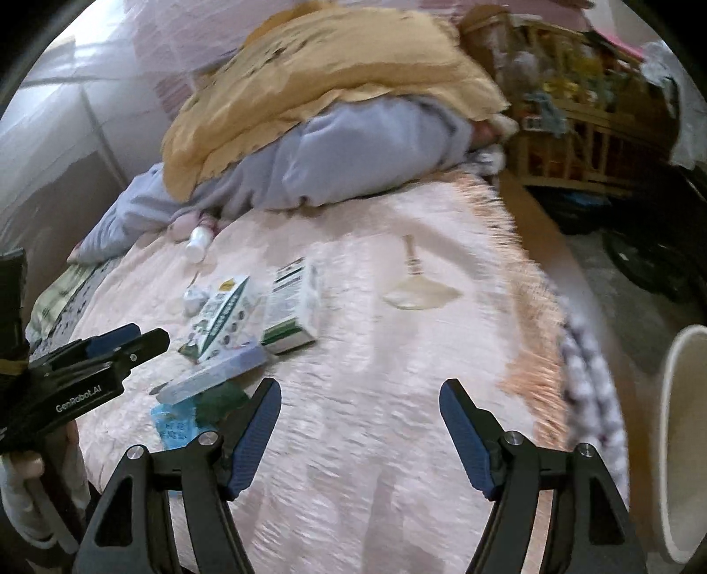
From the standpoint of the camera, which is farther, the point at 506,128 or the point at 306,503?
the point at 506,128

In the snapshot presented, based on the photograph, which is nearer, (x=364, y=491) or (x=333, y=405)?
(x=364, y=491)

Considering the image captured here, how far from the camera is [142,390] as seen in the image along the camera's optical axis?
285 millimetres

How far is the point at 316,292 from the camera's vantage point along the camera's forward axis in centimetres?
28.1

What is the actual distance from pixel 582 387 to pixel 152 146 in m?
2.23

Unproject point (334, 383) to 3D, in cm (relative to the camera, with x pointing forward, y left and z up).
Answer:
(21.3, 1.7, -5.6)

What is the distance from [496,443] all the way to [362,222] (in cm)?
31.3

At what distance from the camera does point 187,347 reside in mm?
261

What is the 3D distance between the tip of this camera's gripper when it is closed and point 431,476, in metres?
0.08

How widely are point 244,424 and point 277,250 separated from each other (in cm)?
34.0

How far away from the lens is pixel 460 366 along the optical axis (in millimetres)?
185

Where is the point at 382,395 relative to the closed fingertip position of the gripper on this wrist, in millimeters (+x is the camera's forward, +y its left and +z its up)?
(60, -17, -22)

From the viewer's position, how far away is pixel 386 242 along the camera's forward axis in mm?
302

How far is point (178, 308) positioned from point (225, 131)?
1.057 ft

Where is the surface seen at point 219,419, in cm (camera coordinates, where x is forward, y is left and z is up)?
(19.2, 11.2, -8.7)

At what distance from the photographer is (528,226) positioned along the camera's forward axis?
0.870 ft

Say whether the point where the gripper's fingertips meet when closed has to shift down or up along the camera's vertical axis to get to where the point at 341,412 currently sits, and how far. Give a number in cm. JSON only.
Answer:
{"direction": "down", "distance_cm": 3.6}

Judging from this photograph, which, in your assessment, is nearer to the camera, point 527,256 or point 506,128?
point 527,256

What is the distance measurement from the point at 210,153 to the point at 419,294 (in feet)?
1.61

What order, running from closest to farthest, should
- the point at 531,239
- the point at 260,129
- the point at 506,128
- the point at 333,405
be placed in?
the point at 333,405 < the point at 531,239 < the point at 506,128 < the point at 260,129

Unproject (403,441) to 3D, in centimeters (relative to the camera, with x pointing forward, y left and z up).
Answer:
(16.1, -3.1, -8.3)

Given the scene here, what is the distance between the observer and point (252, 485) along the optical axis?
165mm

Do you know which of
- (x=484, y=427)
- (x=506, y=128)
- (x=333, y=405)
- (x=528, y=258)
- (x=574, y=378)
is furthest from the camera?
(x=506, y=128)

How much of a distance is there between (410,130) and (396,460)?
0.35m

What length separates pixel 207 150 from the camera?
0.40 m

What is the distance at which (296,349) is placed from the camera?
25.1cm

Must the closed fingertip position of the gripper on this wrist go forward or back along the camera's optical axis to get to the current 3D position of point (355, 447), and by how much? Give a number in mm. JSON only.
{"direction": "forward", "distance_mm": 39}
